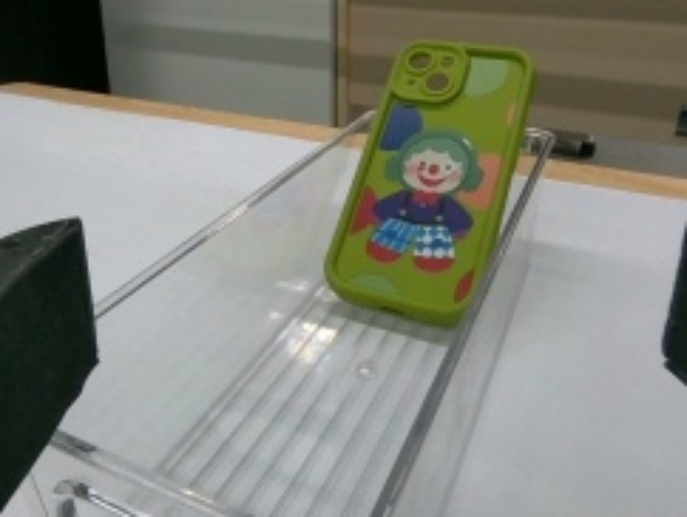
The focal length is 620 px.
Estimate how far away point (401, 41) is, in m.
1.53
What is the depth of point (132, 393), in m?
0.20
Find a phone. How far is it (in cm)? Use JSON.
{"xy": [421, 220], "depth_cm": 29.5}
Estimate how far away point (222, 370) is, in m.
0.24
